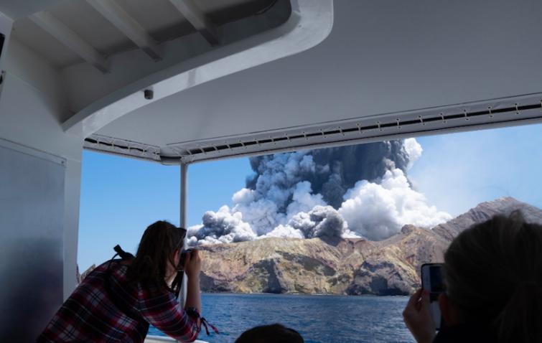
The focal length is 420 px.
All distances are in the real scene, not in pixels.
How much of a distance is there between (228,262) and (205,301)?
435cm

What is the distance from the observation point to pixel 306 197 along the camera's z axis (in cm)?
2478

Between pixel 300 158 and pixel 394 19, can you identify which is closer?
pixel 394 19

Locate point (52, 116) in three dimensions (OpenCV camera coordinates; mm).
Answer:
(-981, -246, 1901)

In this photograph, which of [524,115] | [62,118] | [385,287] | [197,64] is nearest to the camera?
[197,64]

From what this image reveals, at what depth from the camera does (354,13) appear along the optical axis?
5.57 ft

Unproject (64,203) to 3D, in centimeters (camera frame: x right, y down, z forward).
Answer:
(-90, 14, 186)

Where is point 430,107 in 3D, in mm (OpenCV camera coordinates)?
(972, -392, 2588)

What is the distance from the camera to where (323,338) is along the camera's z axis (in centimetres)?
2136

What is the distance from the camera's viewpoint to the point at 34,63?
188cm

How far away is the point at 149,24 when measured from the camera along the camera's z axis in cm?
174

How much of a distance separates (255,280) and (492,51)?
20.1 m

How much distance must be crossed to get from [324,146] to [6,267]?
6.98 feet

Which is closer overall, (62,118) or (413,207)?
(62,118)

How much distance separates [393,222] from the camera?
71.5 feet

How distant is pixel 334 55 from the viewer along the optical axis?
2037 mm

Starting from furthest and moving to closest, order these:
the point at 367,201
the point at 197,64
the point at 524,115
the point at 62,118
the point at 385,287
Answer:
the point at 367,201 → the point at 385,287 → the point at 524,115 → the point at 62,118 → the point at 197,64

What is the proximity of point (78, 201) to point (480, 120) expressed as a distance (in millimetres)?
2376

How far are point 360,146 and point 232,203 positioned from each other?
861 cm

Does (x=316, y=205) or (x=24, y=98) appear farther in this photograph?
(x=316, y=205)

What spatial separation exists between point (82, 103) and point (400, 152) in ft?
79.8

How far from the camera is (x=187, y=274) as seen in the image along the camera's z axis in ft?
4.84

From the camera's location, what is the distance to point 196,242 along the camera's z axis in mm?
22703
